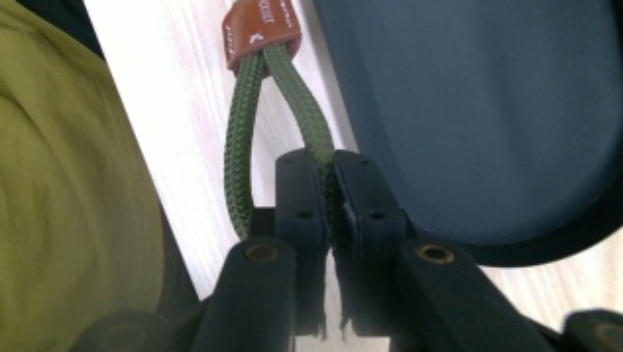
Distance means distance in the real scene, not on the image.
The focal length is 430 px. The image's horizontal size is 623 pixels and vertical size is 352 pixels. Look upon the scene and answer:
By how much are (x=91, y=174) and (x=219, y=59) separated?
137 millimetres

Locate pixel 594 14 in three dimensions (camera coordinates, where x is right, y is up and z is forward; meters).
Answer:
(0.148, 0.085, 0.230)

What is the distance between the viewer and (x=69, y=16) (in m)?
0.31

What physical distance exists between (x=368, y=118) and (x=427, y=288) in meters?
0.19

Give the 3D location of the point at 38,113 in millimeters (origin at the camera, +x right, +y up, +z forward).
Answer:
(-193, 44, 287)

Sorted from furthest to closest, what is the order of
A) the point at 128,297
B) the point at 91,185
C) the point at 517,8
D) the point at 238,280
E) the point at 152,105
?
the point at 128,297 > the point at 91,185 > the point at 152,105 > the point at 517,8 > the point at 238,280

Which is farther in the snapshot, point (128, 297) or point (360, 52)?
point (128, 297)

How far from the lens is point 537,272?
0.27 metres

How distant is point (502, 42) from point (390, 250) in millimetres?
201

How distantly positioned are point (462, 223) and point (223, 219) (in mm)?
145

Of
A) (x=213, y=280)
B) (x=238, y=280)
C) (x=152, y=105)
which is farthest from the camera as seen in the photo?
(x=213, y=280)

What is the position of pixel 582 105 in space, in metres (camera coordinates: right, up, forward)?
(0.148, 0.039, 0.241)

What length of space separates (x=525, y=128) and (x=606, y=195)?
0.06 metres

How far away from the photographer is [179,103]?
0.828ft

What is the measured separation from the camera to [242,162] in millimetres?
122

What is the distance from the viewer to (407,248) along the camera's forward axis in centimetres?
7.5

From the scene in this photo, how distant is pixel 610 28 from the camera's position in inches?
9.08

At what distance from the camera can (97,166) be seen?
30.4cm

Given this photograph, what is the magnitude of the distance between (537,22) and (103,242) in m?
0.32

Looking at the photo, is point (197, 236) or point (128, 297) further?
point (128, 297)

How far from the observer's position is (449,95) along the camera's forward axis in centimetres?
24.5

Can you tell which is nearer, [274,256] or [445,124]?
[274,256]

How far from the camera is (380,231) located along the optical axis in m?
0.08
